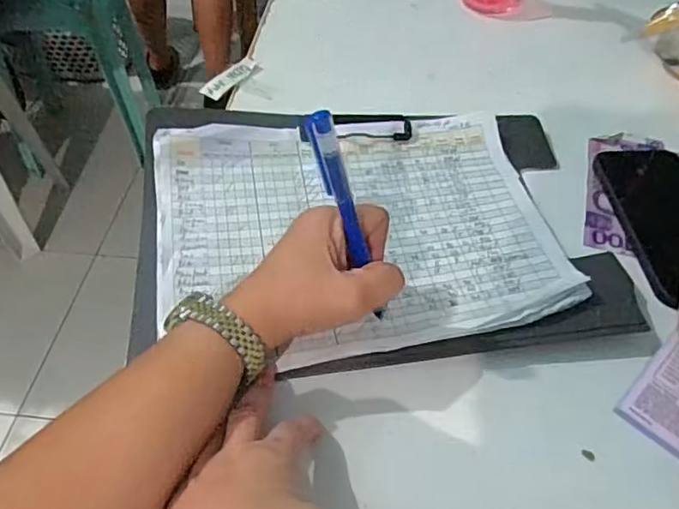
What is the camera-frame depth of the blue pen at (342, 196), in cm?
35.0
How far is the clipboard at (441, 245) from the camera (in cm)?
44.0
